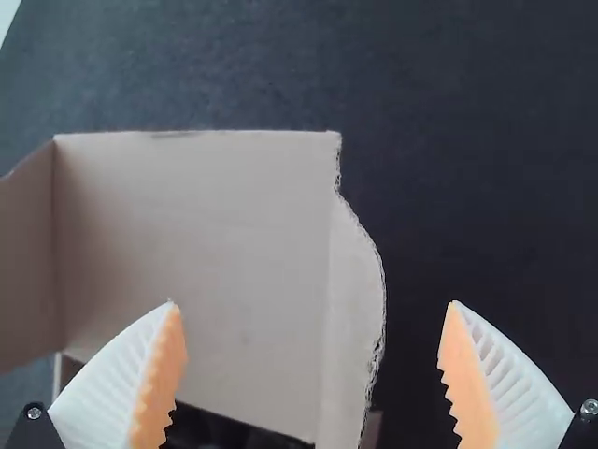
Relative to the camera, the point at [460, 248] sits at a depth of 11.3 in.
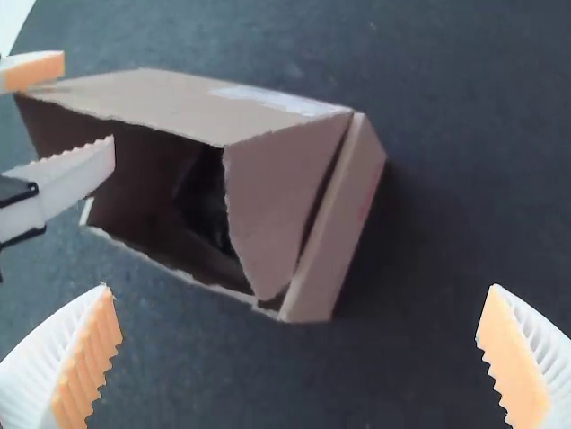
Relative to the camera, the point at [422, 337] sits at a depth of 12.7 in.
